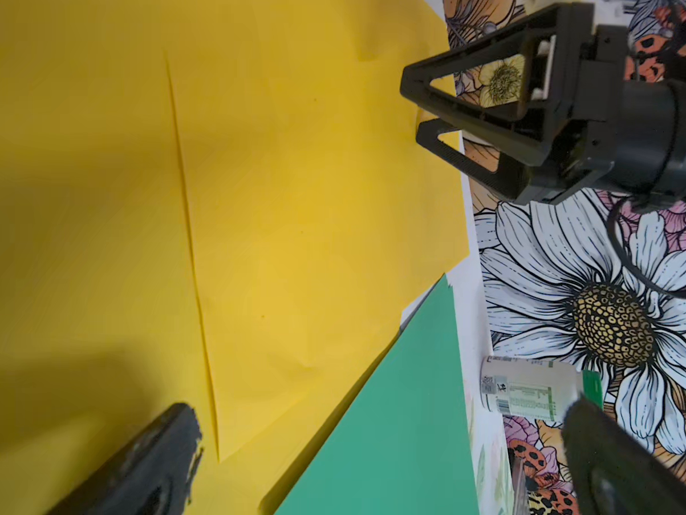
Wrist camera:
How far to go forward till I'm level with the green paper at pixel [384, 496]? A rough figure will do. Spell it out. two inches
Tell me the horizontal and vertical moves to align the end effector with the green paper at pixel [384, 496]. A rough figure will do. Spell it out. left: zero inches and down: five inches
